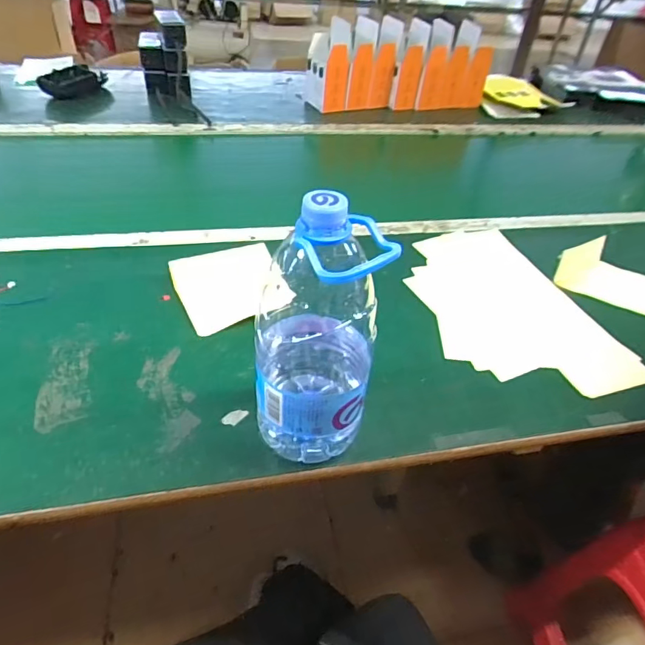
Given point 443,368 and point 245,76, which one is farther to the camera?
point 245,76

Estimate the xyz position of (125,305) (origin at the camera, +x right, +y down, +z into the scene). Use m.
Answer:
(-0.250, -0.021, 0.603)

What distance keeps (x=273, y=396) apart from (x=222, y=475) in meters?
0.105

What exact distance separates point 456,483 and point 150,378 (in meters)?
0.903

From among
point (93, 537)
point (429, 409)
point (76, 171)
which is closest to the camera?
point (429, 409)

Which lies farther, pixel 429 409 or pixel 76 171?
pixel 76 171

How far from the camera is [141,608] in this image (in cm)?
105.1

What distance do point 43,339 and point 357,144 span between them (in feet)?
3.095

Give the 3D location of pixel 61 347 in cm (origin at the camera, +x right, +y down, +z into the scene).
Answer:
(-29.9, 2.9, 54.3)

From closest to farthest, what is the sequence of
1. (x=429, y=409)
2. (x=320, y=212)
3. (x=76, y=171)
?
1. (x=320, y=212)
2. (x=429, y=409)
3. (x=76, y=171)

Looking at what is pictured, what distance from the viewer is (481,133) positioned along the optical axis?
44.30 inches

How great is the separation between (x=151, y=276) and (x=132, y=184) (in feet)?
2.556

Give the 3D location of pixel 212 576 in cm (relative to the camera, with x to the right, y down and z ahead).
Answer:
(-25.9, 59.6, 111.9)

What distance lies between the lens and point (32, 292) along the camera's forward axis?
23.93 inches

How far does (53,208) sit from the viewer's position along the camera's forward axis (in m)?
1.263

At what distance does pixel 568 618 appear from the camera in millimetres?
1152

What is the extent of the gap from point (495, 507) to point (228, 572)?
25.56 inches

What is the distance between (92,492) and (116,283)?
0.300 meters

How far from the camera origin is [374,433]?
49.3cm

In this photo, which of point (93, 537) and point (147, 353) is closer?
point (147, 353)

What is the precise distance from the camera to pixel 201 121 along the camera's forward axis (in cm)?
108.8

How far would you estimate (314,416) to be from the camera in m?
0.401

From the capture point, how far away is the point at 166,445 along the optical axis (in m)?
0.458
